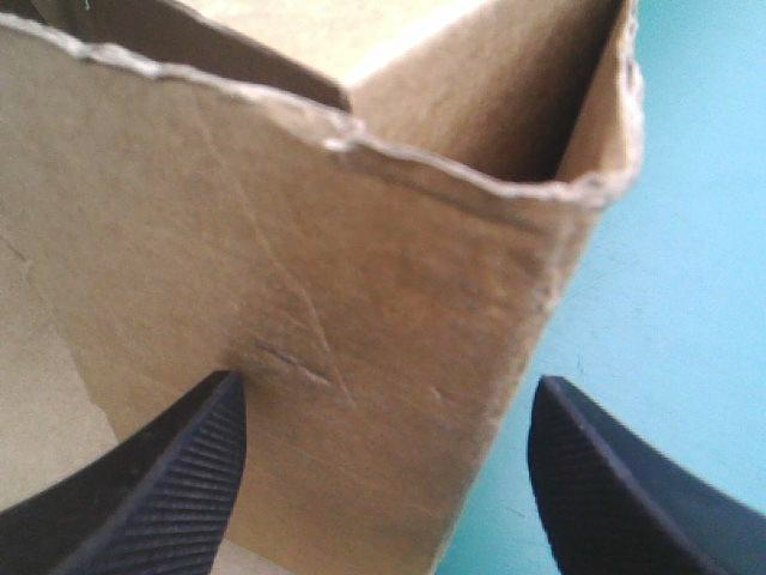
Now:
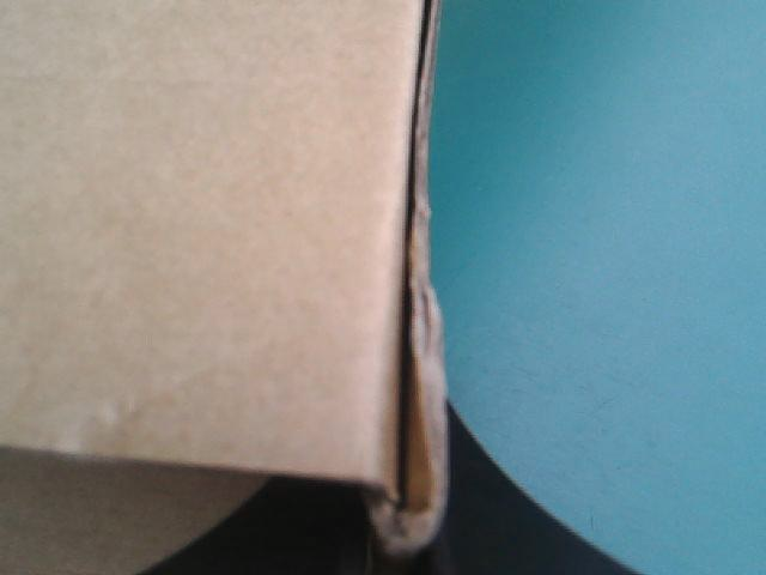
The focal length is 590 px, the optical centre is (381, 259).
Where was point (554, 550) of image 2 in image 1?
on the gripper
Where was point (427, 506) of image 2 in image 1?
on the gripper
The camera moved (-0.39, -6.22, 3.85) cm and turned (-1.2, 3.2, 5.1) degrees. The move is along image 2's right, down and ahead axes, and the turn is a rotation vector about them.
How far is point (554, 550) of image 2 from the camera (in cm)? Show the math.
In image 1: it moves with the camera, so can't triangulate
Estimated depth ≈ 6.4 cm
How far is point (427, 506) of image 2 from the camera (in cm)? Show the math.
In image 1: it moves with the camera, so can't triangulate
Estimated depth ≈ 7.5 cm
